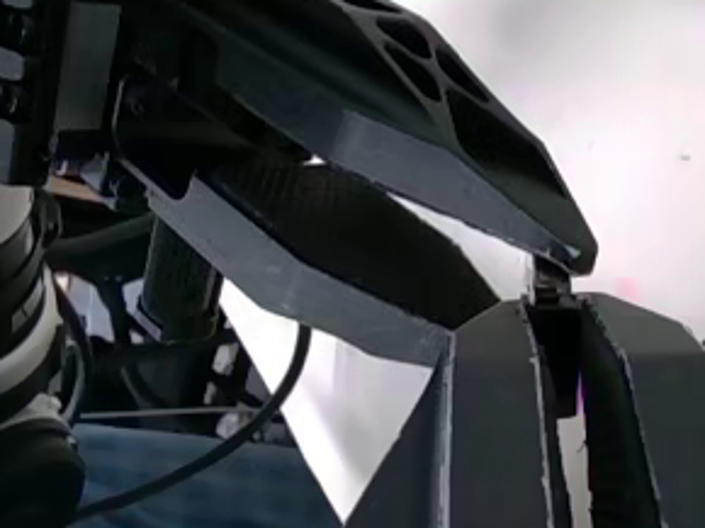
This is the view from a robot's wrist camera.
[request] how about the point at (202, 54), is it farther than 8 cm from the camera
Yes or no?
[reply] yes
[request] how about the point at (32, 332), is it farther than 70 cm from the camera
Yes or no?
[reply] no
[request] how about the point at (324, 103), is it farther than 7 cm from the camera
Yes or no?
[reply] yes
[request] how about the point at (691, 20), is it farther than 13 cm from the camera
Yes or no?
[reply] yes
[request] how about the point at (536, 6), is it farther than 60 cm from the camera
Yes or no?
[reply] no
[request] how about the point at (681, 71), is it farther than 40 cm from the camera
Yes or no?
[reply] no
